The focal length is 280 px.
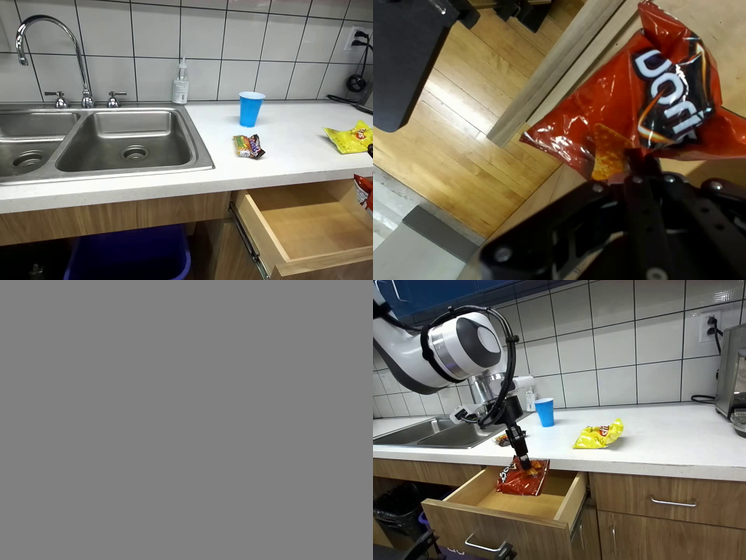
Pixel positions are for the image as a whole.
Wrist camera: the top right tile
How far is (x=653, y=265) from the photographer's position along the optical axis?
7.1cm

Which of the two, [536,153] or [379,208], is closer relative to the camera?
[536,153]

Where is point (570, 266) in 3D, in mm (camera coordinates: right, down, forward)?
(4, 48, 108)

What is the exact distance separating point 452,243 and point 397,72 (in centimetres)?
166.3

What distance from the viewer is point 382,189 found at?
1.80 meters

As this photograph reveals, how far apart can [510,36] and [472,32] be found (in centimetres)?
16.3

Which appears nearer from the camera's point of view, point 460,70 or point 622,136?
point 622,136

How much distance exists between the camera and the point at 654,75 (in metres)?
0.14

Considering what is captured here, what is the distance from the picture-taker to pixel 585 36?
0.23m

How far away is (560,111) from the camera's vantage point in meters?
0.17

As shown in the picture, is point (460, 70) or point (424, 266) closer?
point (460, 70)

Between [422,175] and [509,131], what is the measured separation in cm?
159.0

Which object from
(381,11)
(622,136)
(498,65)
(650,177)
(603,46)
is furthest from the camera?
(498,65)

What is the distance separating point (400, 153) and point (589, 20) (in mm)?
1678

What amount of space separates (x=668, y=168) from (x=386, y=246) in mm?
1606

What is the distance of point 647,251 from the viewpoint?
2.97 inches

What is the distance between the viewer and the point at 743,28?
0.903ft

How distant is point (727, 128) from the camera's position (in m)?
0.14

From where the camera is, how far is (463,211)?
1.74 m

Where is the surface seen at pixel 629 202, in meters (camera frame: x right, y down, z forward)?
(0.026, 0.023, 0.103)

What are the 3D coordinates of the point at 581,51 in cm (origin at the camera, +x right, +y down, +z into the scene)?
(1.8, -7.3, 23.3)

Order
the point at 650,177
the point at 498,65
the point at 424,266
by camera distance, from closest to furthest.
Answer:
1. the point at 650,177
2. the point at 498,65
3. the point at 424,266

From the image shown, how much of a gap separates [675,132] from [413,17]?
26.1cm
